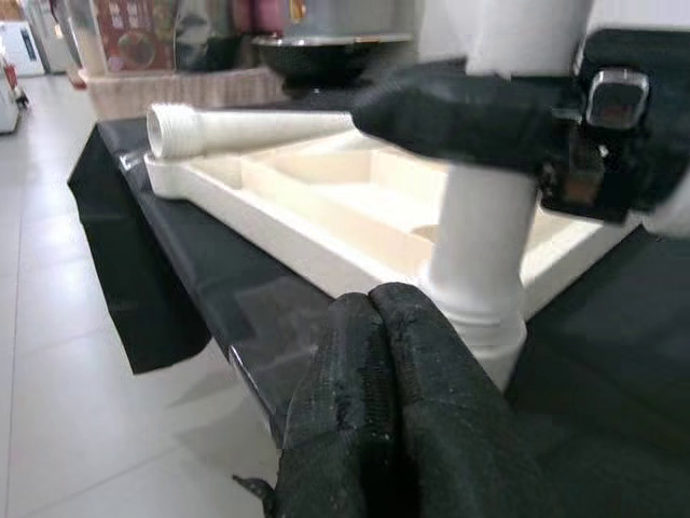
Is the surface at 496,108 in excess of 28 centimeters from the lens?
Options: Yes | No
No
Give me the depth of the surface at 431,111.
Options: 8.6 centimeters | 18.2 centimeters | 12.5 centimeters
12.5 centimeters
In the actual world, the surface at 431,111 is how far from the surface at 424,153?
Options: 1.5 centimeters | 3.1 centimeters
1.5 centimeters
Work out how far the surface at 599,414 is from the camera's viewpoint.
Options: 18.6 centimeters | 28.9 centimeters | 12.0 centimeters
18.6 centimeters
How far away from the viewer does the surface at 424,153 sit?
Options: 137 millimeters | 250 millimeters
137 millimeters
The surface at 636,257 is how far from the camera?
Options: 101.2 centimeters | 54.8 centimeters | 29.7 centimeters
29.7 centimeters
